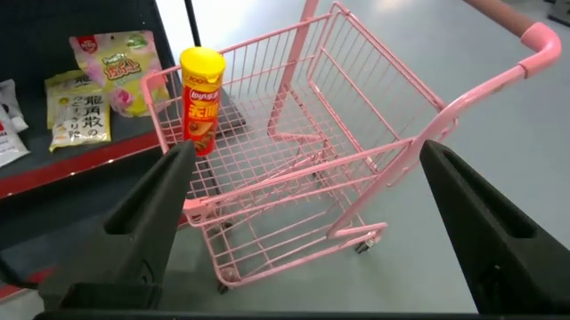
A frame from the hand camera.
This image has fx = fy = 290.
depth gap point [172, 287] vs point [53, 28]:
12 in
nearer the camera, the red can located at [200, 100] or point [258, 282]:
the red can located at [200, 100]
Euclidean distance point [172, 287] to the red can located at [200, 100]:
32 in
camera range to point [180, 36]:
69 in
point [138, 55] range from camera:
26 in
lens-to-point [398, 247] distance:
44 in
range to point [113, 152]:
29 in
